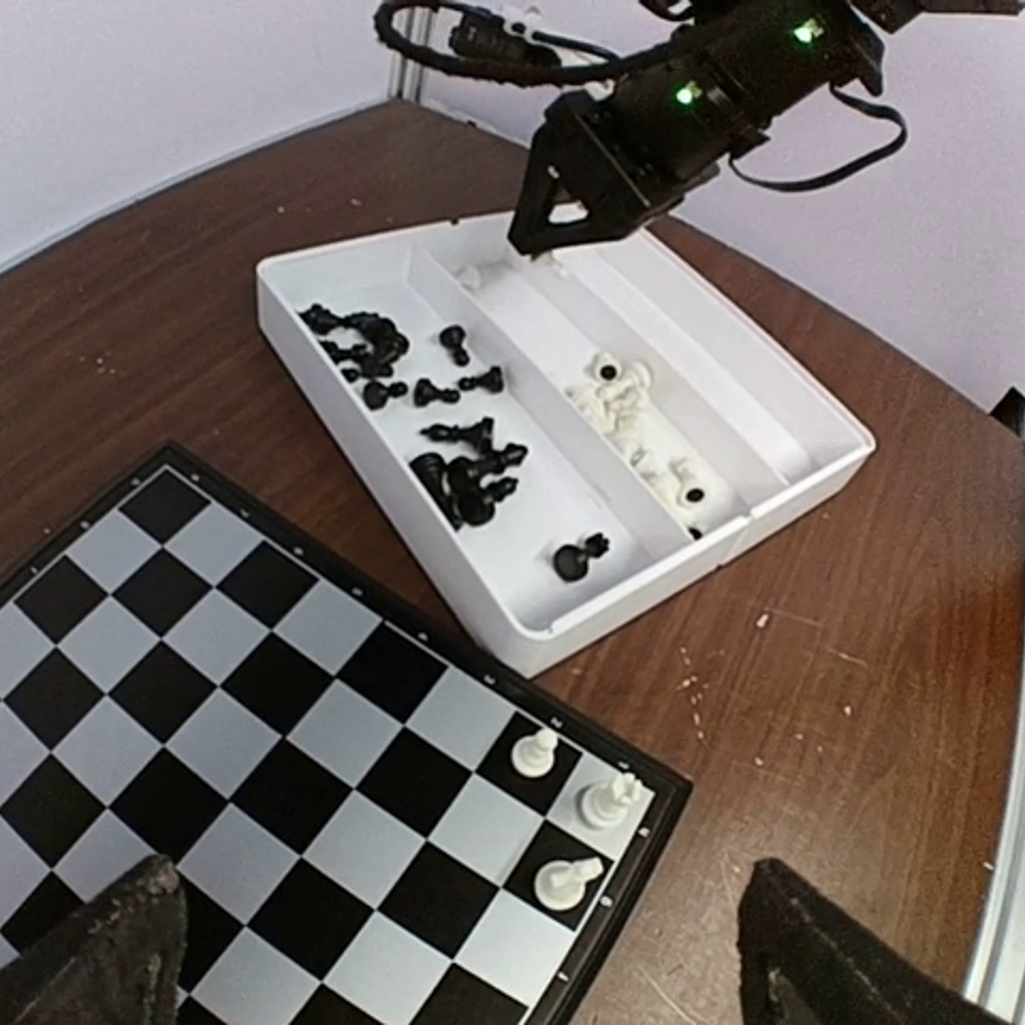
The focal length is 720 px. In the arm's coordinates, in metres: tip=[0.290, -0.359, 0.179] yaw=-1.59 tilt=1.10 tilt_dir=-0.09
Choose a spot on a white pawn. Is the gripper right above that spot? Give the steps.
White pawn: at (558, 885)
Where the gripper would land: (396, 968)
Gap right in the image ≈ 0.050 m
Gap up in the image ≈ 0.028 m
Image right, in the arm's axes = (cos(yaw), sin(yaw)) = (cos(-1.59), sin(-1.59)) = (-0.019, -1.000)
Image up, in the arm's axes = (-sin(yaw), cos(yaw)) = (1.000, -0.019)
Move = gap right * image right + gap up * image up = 0.050 * (-0.019, -1.000) + 0.028 * (1.000, -0.019) = (0.027, -0.051) m
New position = tip + move = (0.290, -0.359) + (0.027, -0.051) = (0.317, -0.410) m
Distance to move = sqrt(0.027^2 + (-0.051)^2) = 0.058 m
Lined up (within 0.02 m)? 0.058 >= 0.02, so no
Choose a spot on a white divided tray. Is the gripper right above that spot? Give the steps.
White divided tray: at (549, 336)
Where the gripper would land: (396, 968)
Gap right in the image ≈ 0.075 m
Gap up in the image ≈ 0.354 m
Image right, in the arm's axes = (cos(yaw), sin(yaw)) = (cos(-1.59), sin(-1.59)) = (-0.019, -1.000)
Image up, in the arm's axes = (-sin(yaw), cos(yaw)) = (1.000, -0.019)
Move = gap right * image right + gap up * image up = 0.075 * (-0.019, -1.000) + 0.354 * (1.000, -0.019) = (0.353, -0.082) m
New position = tip + move = (0.290, -0.359) + (0.353, -0.082) = (0.643, -0.441) m
Distance to move = sqrt(0.353^2 + (-0.082)^2) = 0.362 m
Lined up (within 0.02 m)? 0.362 >= 0.02, so no
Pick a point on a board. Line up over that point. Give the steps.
Board: at (188, 688)
Where the gripper would land: (396, 968)
Gap right in the image ≈ -0.084 m
Gap up in the image ≈ 0.095 m
Image right, in the arm's axes = (cos(yaw), sin(yaw)) = (cos(-1.59), sin(-1.59)) = (-0.019, -1.000)
Image up, in the arm's axes = (-sin(yaw), cos(yaw)) = (1.000, -0.019)
Move = gap right * image right + gap up * image up = -0.084 * (-0.019, -1.000) + 0.095 * (1.000, -0.019) = (0.097, 0.082) m
New position = tip + move = (0.290, -0.359) + (0.097, 0.082) = (0.387, -0.277) m
Distance to move = sqrt(0.097^2 + 0.082^2) = 0.127 m
Lined up before moving (within 0.02 m)? 0.127 >= 0.02, so no
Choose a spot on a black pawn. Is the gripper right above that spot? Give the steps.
Black pawn: at (573, 560)
Where the gripper would land: (396, 968)
Gap right in the image ≈ 0.071 m
Gap up in the image ≈ 0.175 m
Image right, in the arm's axes = (cos(yaw), sin(yaw)) = (cos(-1.59), sin(-1.59)) = (-0.019, -1.000)
Image up, in the arm's axes = (-sin(yaw), cos(yaw)) = (1.000, -0.019)
Move = gap right * image right + gap up * image up = 0.071 * (-0.019, -1.000) + 0.175 * (1.000, -0.019) = (0.174, -0.074) m
New position = tip + move = (0.290, -0.359) + (0.174, -0.074) = (0.464, -0.433) m
Distance to move = sqrt(0.174^2 + (-0.074)^2) = 0.189 m
Lined up (within 0.02 m)? 0.189 >= 0.02, so no
